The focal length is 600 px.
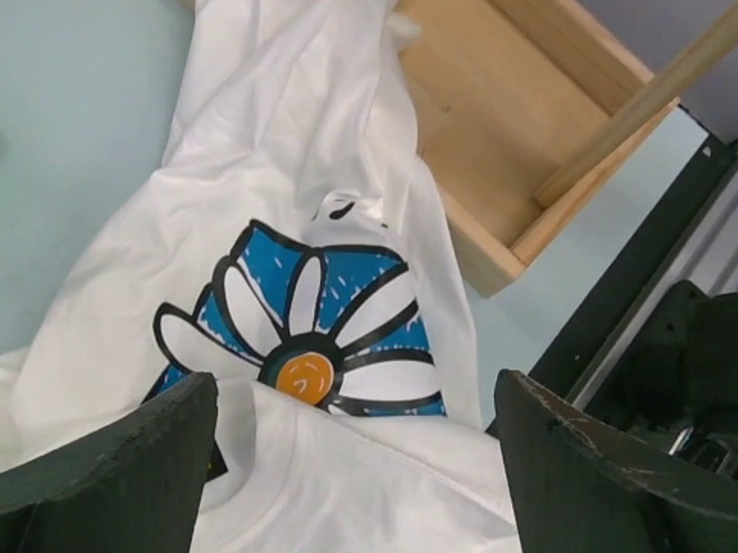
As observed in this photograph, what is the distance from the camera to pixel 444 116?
51.5cm

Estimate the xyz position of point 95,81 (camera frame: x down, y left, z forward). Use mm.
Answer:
(-150, 211, 463)

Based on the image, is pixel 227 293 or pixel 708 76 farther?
pixel 708 76

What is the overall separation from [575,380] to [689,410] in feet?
0.36

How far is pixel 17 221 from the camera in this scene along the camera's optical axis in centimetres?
41.8

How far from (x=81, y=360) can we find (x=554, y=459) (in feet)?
1.05

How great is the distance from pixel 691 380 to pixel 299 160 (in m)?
0.30

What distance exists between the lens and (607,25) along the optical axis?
24.70 inches

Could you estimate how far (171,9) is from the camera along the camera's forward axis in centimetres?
49.6

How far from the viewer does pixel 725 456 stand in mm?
465

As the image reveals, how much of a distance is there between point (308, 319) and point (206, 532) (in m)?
0.15

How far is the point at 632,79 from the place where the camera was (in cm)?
51.6

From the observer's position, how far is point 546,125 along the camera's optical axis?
534 mm

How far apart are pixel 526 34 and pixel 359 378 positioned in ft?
1.20

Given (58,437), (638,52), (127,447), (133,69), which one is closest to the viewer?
(127,447)

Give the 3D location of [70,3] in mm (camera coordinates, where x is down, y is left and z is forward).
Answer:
(-216, 237, 480)

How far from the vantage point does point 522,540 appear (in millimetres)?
126

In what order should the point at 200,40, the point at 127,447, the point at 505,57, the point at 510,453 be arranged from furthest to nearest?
the point at 505,57
the point at 200,40
the point at 510,453
the point at 127,447

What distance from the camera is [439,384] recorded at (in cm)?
42.2

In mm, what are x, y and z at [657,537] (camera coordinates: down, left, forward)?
(31, -34, 69)

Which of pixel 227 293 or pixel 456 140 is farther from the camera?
pixel 456 140

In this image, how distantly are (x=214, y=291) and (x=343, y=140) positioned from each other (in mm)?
138
